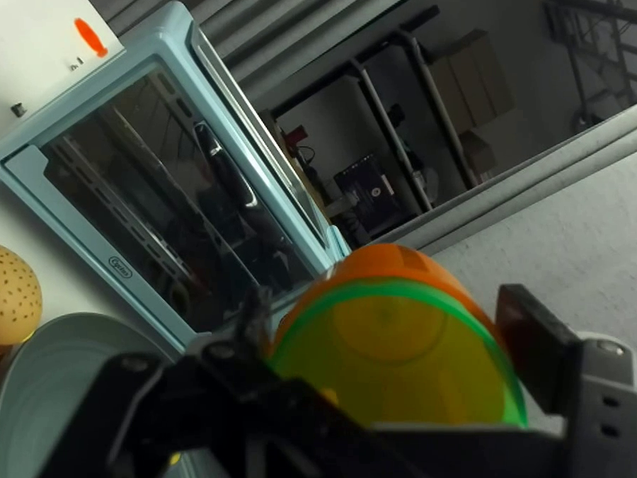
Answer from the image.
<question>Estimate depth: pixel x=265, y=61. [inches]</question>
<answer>It's about 84.1 in away.</answer>
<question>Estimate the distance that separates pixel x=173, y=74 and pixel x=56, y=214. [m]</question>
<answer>About 0.149 m apart.</answer>
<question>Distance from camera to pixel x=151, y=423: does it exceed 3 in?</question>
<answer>yes</answer>
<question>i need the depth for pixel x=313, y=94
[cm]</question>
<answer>253.8 cm from the camera.</answer>
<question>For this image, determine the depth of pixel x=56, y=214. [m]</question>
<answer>Pixel x=56, y=214 sits about 0.401 m away.</answer>
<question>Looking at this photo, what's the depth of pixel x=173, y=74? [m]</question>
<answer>0.365 m.</answer>
